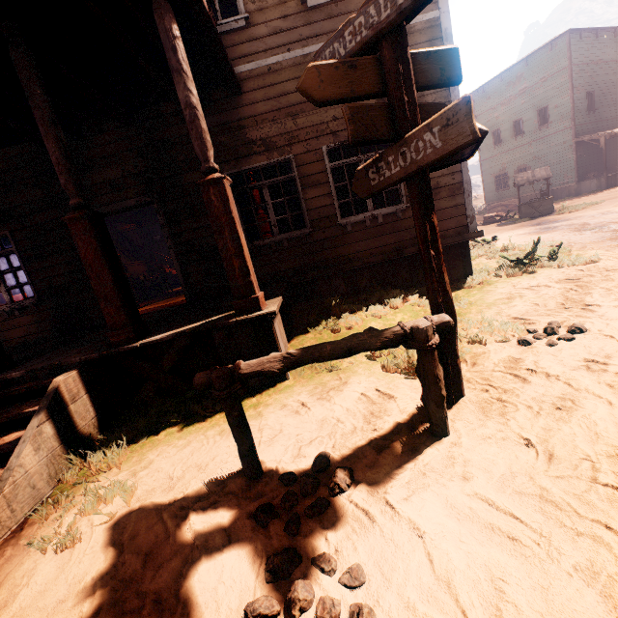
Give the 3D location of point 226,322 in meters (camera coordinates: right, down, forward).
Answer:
(-1.00, 0.16, 3.75)

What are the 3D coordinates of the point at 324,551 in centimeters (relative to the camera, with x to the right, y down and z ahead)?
(9, 133, 170)

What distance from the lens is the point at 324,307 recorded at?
5652mm

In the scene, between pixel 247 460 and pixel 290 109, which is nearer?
pixel 247 460

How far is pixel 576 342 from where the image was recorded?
3195 mm

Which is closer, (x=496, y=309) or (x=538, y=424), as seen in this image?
(x=538, y=424)

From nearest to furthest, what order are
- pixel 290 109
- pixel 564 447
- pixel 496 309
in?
pixel 564 447 → pixel 496 309 → pixel 290 109

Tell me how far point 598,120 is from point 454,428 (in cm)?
3331

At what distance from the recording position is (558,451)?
1974mm

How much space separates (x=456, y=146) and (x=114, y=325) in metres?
4.13

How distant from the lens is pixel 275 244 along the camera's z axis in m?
6.44

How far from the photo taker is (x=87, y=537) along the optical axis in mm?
2283

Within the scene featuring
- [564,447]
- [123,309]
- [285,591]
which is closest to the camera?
[285,591]

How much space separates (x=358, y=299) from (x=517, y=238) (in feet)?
27.2

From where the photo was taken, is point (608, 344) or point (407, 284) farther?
point (407, 284)

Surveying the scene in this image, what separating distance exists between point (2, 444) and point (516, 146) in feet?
115

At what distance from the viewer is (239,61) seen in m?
5.75

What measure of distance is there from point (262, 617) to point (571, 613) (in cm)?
132

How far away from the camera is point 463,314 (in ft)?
15.9

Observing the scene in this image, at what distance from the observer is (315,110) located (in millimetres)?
5938

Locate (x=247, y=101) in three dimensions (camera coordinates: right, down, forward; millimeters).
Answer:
(-1167, -3943, 5883)

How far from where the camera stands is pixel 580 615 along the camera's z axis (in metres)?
1.23

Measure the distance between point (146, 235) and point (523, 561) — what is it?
2029cm
